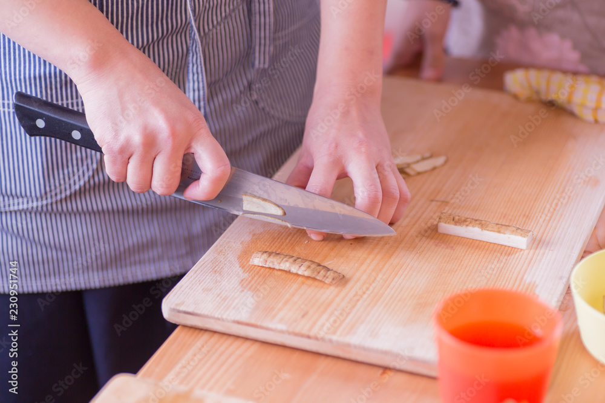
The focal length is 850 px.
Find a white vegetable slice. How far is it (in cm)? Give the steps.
Pixel: (484, 231)
Endpoints: (438, 222), (531, 240)
Span in pixels = sqrt((531 - 438)^2 + (240 - 222)^2) = 95 px
Real span ≈ 7.2 cm
Depth = focal length * real span / span in pixels = 850 * 7.2 / 95 = 64.4 cm
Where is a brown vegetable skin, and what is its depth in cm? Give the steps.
Pixel: (296, 266)
Endpoints: (252, 255), (342, 277)
Span in pixels = sqrt((342 - 252)^2 + (277 - 255)^2) = 93 px
Real span ≈ 6.7 cm
Depth = focal length * real span / span in pixels = 850 * 6.7 / 93 = 61.2 cm
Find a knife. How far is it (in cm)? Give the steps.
Pixel: (229, 194)
Endpoints: (14, 110), (392, 234)
Span in pixels = sqrt((392 - 14)^2 + (234 - 110)^2) = 398 px
Real span ≈ 30.3 cm
Depth = focal length * real span / span in pixels = 850 * 30.3 / 398 = 64.7 cm
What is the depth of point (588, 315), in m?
0.528
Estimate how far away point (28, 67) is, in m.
0.664
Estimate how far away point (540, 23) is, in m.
0.980
